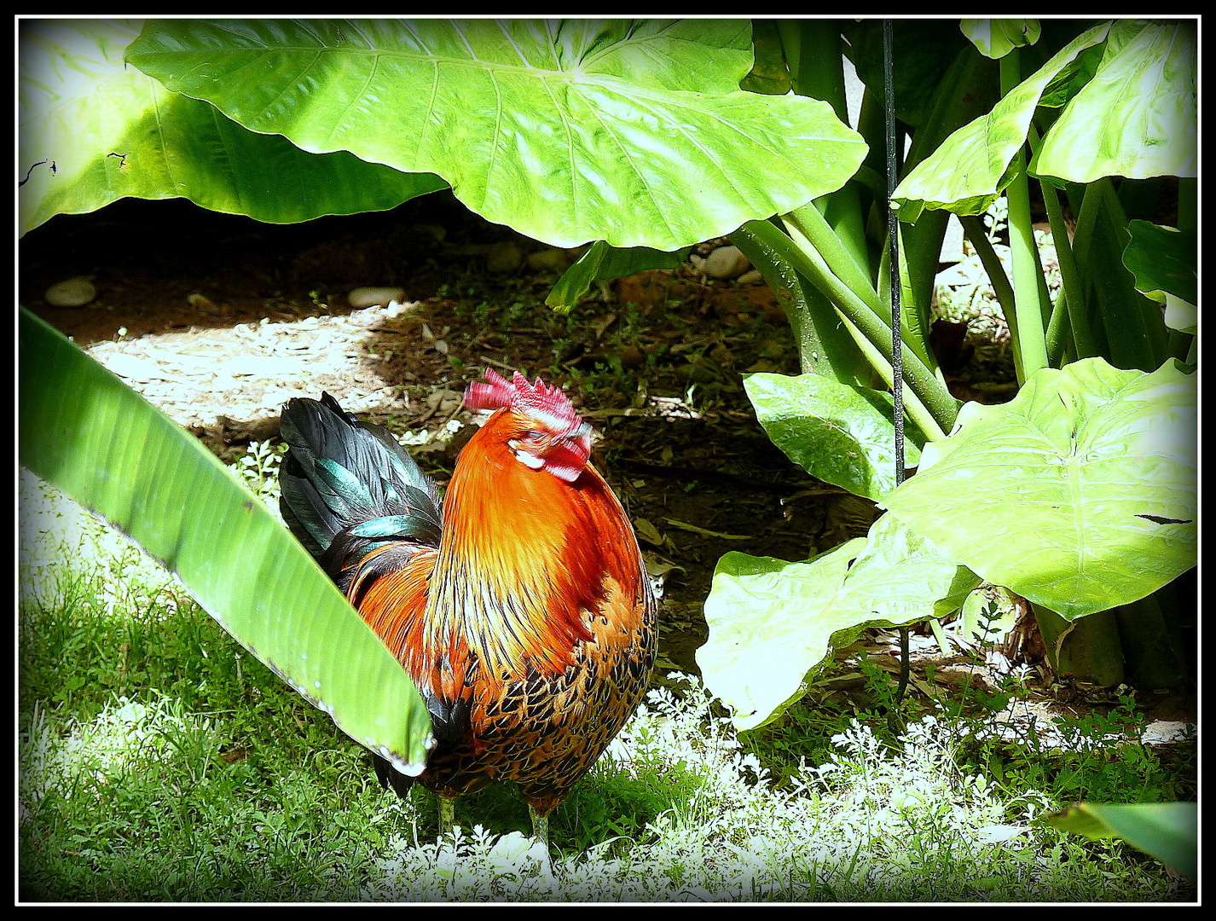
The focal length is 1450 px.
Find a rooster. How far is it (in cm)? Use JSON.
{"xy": [484, 585], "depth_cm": 110.2}
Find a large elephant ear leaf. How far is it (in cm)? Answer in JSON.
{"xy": [528, 117], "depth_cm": 109.0}
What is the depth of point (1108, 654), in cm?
144.8
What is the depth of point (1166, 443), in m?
1.076
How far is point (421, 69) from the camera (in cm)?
108.1
